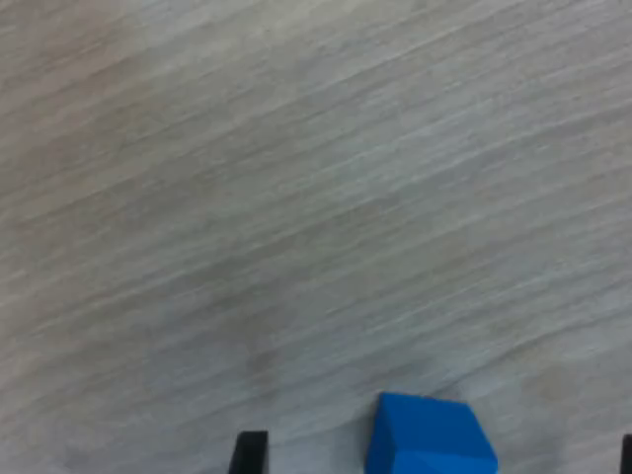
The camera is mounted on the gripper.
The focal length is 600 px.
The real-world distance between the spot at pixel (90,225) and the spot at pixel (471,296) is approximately 9.9 centimeters.
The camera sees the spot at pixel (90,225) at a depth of 15.1 centimeters.
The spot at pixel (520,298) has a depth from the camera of 16.0 centimeters.
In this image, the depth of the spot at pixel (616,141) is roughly 15.0 centimeters.
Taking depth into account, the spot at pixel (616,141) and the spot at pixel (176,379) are 12.8 centimeters apart.
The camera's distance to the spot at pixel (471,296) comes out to 15.9 centimeters.
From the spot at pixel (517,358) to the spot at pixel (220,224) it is 8.8 centimeters.
